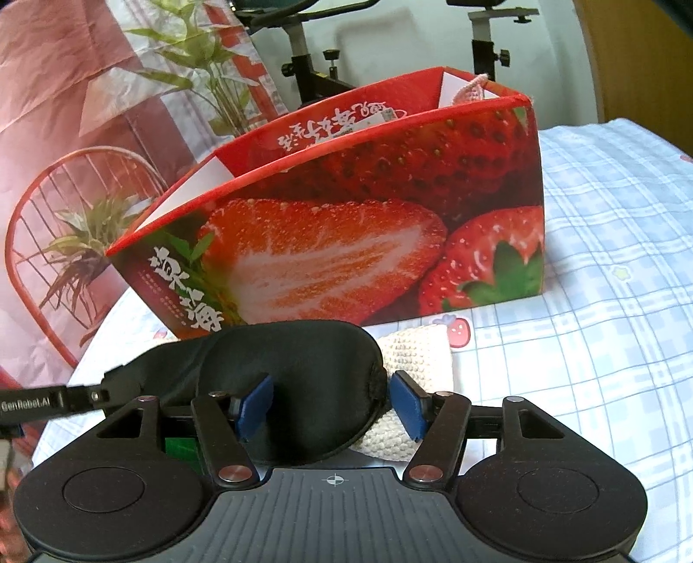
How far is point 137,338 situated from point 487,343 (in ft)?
1.314

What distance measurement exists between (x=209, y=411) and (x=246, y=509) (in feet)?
0.133

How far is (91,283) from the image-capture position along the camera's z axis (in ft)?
1.695

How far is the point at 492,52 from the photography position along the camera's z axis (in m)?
0.587

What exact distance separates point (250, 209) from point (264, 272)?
1.80 inches

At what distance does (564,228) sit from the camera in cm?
20.9

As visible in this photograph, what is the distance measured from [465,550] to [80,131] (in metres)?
0.774

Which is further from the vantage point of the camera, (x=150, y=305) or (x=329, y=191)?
(x=150, y=305)

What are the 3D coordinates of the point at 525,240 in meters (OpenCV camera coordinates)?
(0.108, -0.035, 0.156)

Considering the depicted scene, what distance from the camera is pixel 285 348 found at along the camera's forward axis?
15.1 cm

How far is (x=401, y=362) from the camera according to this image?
0.152 meters

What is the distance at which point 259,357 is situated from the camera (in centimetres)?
15.2

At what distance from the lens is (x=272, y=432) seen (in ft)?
0.435

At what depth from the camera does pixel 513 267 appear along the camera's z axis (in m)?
0.171

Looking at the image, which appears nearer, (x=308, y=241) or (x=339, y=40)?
(x=308, y=241)

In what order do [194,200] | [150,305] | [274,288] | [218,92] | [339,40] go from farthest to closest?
[339,40], [218,92], [150,305], [274,288], [194,200]

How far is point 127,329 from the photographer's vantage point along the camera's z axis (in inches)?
15.91

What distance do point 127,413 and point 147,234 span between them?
0.158m

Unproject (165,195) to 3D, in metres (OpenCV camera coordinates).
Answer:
(-0.171, -0.110, 0.288)

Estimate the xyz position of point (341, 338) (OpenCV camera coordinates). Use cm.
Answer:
(0.4, 1.6, 14.8)

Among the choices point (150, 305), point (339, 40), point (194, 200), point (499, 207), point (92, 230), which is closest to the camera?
point (499, 207)

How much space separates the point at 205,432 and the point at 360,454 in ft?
0.304
